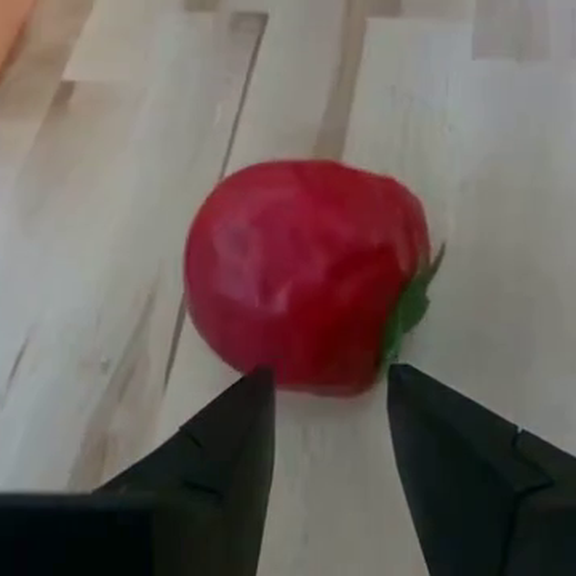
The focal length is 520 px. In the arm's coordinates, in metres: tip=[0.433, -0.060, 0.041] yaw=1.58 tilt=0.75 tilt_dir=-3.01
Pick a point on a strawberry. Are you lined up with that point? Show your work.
Strawberry: pixel (308, 296)
Where the gripper would land if it went straight down: (338, 400)
Gap right in the image: about -0.006 m
Gap up in the image: about 0.019 m
Image right, in the arm's axes = (cos(yaw), sin(yaw)) = (cos(1.58), sin(1.58)) = (-0.009, 1.000)
Image up, in the arm's axes = (-sin(yaw), cos(yaw)) = (-1.000, -0.009)
Move = gap right * image right + gap up * image up = -0.006 * (-0.009, 1.000) + 0.019 * (-1.000, -0.009) = (-0.019, -0.006) m
New position = tip + move = (0.433, -0.060) + (-0.019, -0.006) = (0.414, -0.066) m
Length of the move = sqrt((-0.019)^2 + (-0.006)^2) = 0.01992 m
Lined up (within 0.02 m)? 0.01992 < 0.02, so yes
